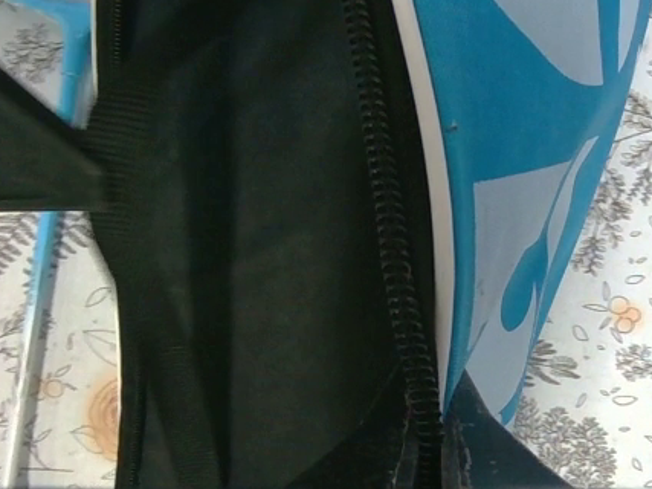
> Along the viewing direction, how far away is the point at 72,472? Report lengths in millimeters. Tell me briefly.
315 mm, roughly.
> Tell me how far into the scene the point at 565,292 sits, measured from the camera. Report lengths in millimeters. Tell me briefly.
The depth is 294 mm.
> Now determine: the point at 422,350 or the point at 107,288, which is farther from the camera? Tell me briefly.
Farther: the point at 107,288
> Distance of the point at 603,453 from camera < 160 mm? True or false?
False
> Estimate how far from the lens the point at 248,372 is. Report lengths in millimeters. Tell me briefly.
It's about 289 mm away.
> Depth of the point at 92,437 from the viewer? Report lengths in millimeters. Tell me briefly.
Its depth is about 314 mm.
